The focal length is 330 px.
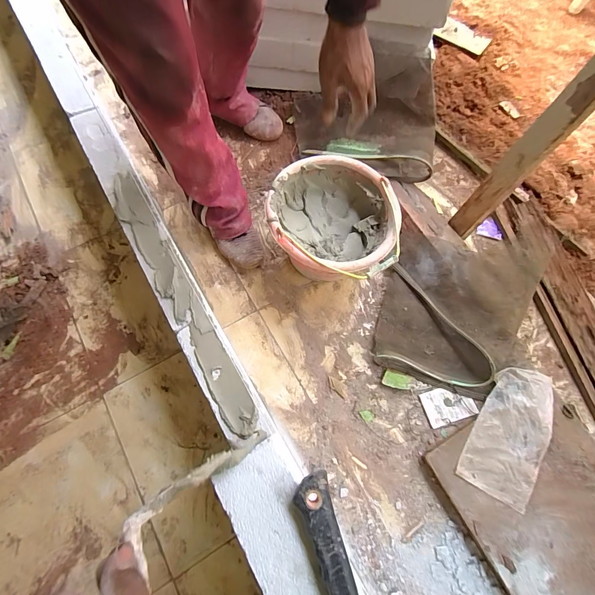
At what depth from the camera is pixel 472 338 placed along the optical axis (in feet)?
2.61

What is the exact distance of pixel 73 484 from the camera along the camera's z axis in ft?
2.27

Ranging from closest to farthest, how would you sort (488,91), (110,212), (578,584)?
(578,584) < (110,212) < (488,91)

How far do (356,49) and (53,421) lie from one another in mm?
913

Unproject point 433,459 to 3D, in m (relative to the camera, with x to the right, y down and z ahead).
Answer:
(0.286, 0.341, 0.697)

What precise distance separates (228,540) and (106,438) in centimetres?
33.8

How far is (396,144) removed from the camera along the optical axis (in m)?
1.01

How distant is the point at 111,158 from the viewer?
0.74m

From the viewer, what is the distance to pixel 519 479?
691 mm

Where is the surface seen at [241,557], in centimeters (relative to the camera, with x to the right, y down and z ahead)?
(-11.2, 51.9, 66.1)

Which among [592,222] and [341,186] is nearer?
[341,186]

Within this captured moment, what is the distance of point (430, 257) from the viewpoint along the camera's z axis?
84.1cm

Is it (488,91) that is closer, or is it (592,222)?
(592,222)

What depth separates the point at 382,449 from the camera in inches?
28.95

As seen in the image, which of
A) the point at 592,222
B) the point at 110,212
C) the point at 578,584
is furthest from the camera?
the point at 592,222

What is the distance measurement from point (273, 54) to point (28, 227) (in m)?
0.85

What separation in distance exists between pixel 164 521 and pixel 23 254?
754 millimetres

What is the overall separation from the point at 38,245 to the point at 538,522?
1.34 meters

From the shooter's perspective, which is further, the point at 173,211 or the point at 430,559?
the point at 173,211

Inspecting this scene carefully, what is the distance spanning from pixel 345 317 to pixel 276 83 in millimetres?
792

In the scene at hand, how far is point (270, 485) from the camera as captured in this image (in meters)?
0.34

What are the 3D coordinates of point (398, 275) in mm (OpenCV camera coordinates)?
(268, -58, 876)

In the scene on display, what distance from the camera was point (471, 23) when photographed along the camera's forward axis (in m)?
1.37
